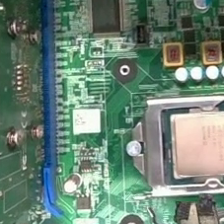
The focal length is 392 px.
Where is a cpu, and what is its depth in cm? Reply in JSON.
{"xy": [206, 146], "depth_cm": 18.3}
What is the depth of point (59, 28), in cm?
19.4
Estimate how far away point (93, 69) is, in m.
0.193
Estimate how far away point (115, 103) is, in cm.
19.1
